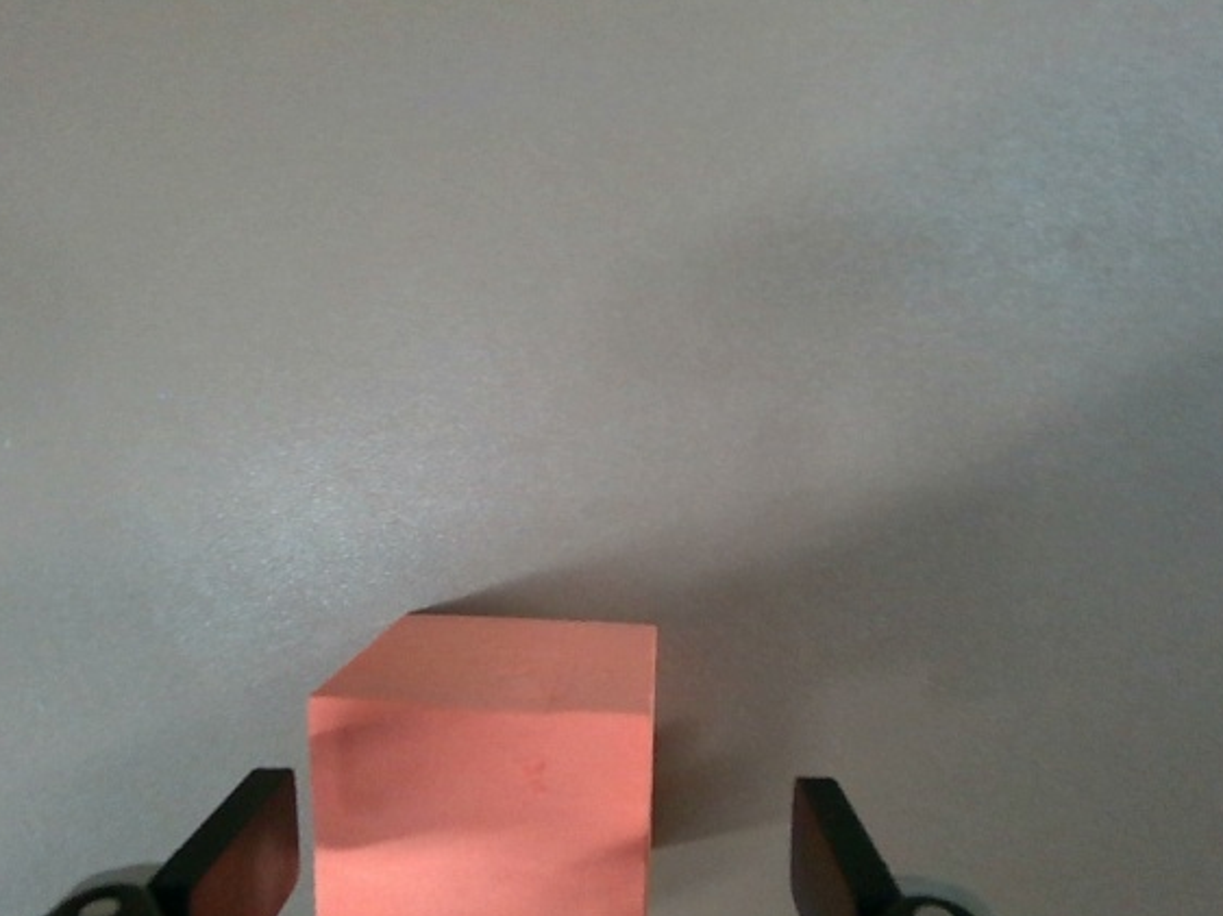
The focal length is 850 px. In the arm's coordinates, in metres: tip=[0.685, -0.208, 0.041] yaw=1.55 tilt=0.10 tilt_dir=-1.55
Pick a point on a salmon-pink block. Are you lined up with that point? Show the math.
Salmon-pink block: pixel (484, 747)
Going straight down, the gripper lands at: (545, 820)
Offset right in the picture ≈ -0.008 m
Offset up in the picture ≈ 0.021 m
Picture right, in the arm's axes = (cos(yaw), sin(yaw)) = (cos(1.55), sin(1.55)) = (0.021, 1.000)
Picture up, in the arm's axes = (-sin(yaw), cos(yaw)) = (-1.000, 0.021)
Move = offset right × picture right + offset up × picture up = -0.008 × (0.021, 1.000) + 0.021 × (-1.000, 0.021) = (-0.021, -0.008) m
Goal = tip + move = (0.685, -0.208) + (-0.021, -0.008) = (0.664, -0.216) m
Distance to move = √((-0.021)² + (-0.008)²) = 0.022 m
Lined up (within 0.02 m)? 0.022 ≥ 0.02, so no
